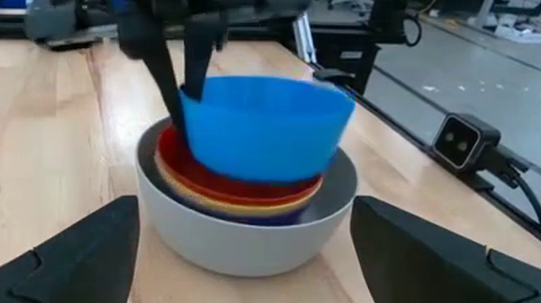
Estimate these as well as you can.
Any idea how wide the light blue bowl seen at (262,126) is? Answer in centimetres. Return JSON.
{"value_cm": 9.6}

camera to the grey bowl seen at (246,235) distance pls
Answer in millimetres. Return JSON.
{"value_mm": 253}

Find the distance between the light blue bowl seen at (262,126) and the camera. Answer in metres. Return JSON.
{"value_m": 0.239}

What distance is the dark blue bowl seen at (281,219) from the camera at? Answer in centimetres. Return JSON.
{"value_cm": 26.5}

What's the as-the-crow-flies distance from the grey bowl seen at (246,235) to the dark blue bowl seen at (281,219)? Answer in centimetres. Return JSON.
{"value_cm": 2.6}

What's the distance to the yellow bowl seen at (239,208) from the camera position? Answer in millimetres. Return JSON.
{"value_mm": 257}

